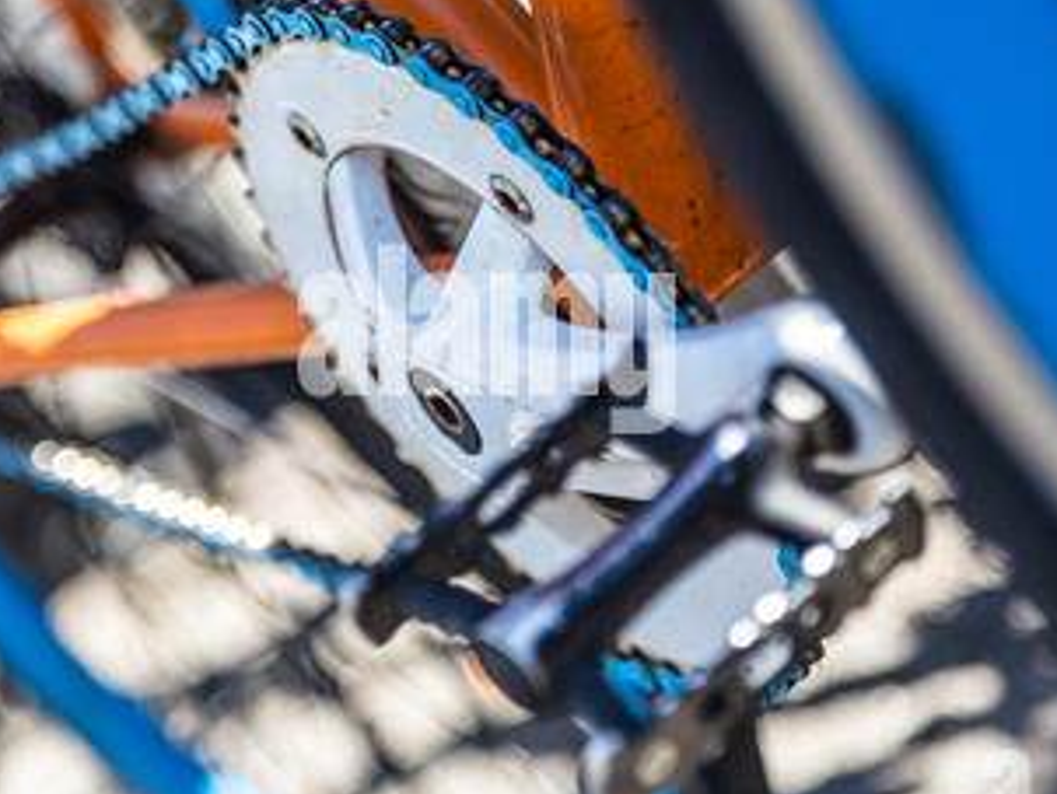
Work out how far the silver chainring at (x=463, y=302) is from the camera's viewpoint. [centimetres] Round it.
57cm
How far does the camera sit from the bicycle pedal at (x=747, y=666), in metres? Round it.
0.46m
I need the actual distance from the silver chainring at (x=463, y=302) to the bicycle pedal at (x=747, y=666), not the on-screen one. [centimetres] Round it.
15cm
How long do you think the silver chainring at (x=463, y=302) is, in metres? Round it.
0.18m
